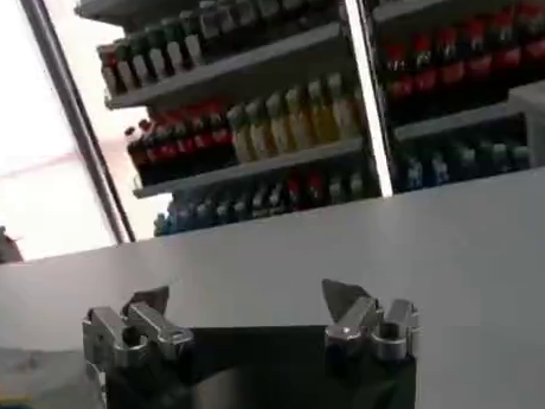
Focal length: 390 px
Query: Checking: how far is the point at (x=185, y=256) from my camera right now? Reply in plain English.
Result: The point at (x=185, y=256) sits about 58.0 cm away.
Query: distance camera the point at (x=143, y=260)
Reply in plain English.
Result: It's roughly 61.6 cm from the lens.
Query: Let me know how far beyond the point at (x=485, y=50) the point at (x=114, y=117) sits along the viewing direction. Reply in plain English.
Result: 100.9 cm.
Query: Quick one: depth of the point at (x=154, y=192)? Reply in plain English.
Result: The camera is 151.7 cm from the point at (x=154, y=192).
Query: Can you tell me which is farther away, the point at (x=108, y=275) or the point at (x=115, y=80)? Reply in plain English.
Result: The point at (x=115, y=80) is the more distant one.
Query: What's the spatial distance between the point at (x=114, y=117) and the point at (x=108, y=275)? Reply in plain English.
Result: They're about 181.5 cm apart.
